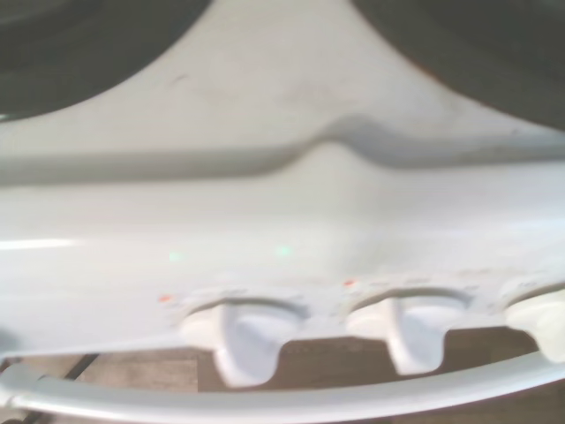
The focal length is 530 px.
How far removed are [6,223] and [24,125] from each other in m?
0.034

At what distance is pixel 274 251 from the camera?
0.173 meters

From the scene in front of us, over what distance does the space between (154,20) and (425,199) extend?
10.6 cm

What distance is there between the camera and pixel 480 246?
178 mm

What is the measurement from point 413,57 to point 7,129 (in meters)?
0.137

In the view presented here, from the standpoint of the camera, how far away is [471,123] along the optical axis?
0.182 m

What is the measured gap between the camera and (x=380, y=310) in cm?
20.7

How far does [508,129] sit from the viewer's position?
0.182 meters

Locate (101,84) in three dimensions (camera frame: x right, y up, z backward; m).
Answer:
(-0.062, 0.043, -0.176)

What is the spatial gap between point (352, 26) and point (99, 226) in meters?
0.107

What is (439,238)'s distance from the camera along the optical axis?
0.174 m

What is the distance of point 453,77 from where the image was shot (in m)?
0.180

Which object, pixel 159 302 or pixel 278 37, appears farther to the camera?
pixel 159 302

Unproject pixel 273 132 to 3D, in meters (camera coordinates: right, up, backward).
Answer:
(-0.006, 0.028, -0.179)

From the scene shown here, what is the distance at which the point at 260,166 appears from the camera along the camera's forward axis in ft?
0.578

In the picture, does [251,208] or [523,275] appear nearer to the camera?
[251,208]

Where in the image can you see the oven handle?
(265, 402)
